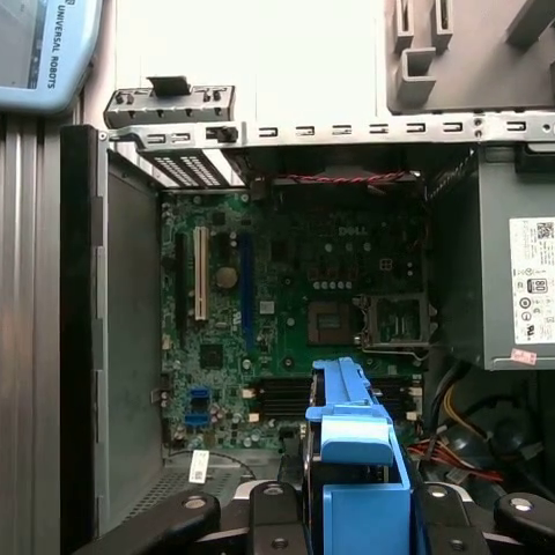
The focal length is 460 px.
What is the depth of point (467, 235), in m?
0.31
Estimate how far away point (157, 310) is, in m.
0.42
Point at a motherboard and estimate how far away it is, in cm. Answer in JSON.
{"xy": [287, 280], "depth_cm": 42.4}
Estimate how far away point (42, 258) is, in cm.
45.2
